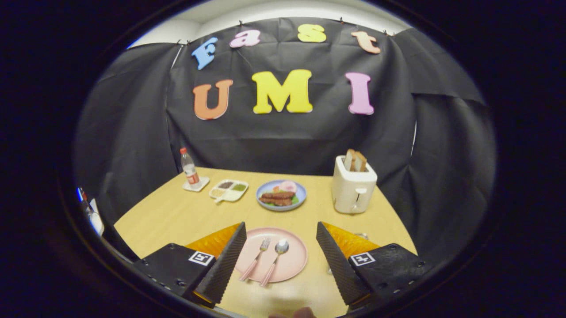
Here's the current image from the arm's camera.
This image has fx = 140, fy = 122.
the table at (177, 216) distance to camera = 385mm
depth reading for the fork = 274mm
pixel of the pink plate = (290, 265)
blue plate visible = YES
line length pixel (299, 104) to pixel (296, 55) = 382mm
